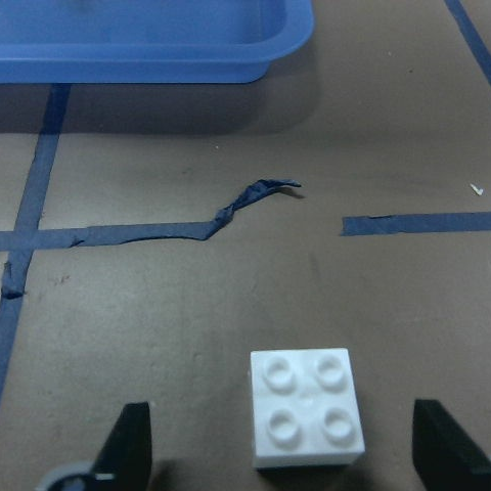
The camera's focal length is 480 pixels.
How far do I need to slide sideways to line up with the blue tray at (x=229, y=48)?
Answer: left: 0.7 in
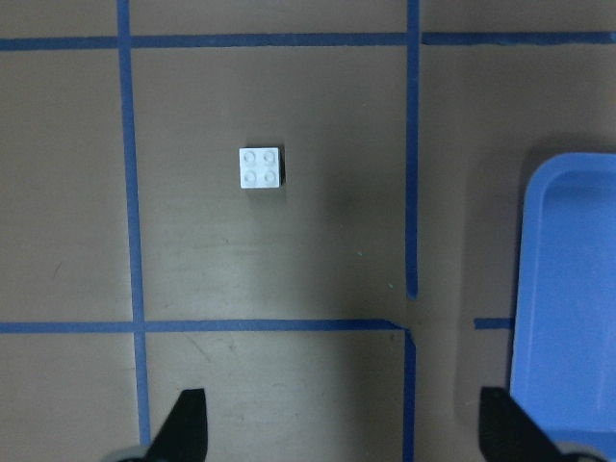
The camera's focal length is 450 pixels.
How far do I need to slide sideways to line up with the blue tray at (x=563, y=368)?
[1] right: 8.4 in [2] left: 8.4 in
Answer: 1
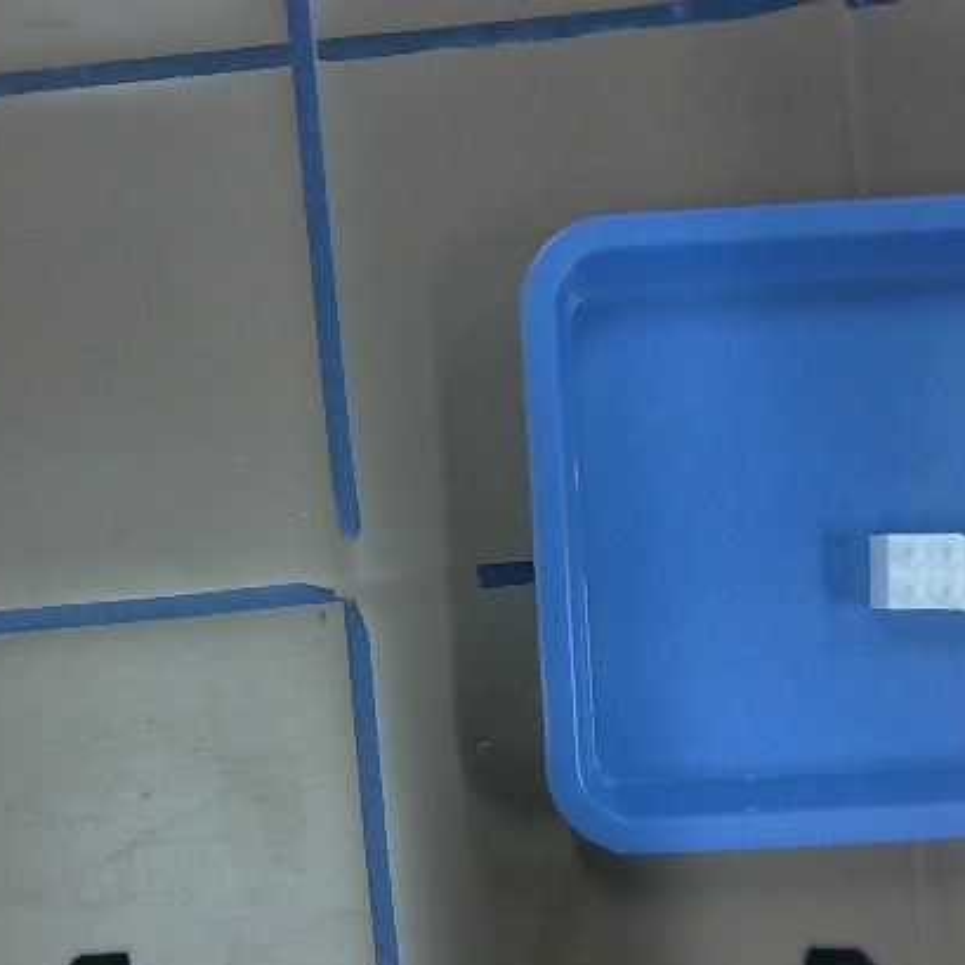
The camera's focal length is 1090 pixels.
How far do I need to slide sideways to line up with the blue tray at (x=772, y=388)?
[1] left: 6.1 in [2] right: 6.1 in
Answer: 2
